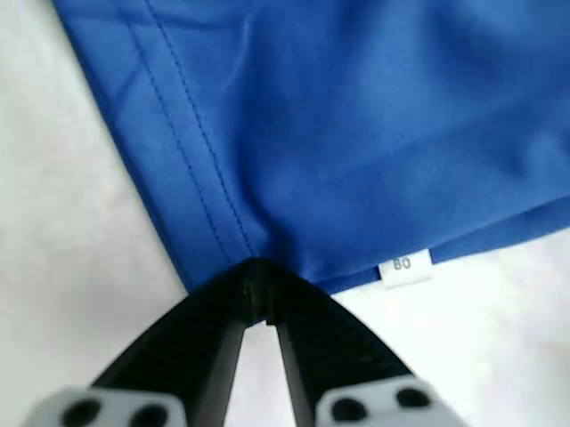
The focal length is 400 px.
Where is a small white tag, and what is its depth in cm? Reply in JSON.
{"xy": [403, 265], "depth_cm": 11.6}
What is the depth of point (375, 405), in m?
0.073
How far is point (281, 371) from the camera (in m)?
0.129
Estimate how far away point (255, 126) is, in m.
0.113
